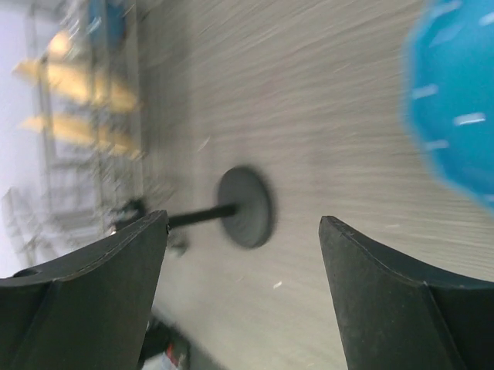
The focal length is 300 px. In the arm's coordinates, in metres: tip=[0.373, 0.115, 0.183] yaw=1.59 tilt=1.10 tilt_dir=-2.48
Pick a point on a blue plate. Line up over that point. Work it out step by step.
Blue plate: at (450, 44)
Spot straight below the gripper: (393, 196)
Offset right in the picture ≈ 0.041 m
Offset up in the picture ≈ 0.111 m
Picture right, in the arm's axes = (cos(yaw), sin(yaw)) = (cos(1.59), sin(1.59)) = (-0.019, 1.000)
Picture up, in the arm's axes = (-sin(yaw), cos(yaw)) = (-1.000, -0.019)
Move = offset right · picture right + offset up · picture up = 0.041 · (-0.019, 1.000) + 0.111 · (-1.000, -0.019) = (-0.112, 0.039) m
Goal = tip + move = (0.373, 0.115) + (-0.112, 0.039) = (0.261, 0.154) m
Length of the move = √((-0.112)² + 0.039²) = 0.119 m
Lined up already (within 0.02 m)? 0.119 ≥ 0.02, so no
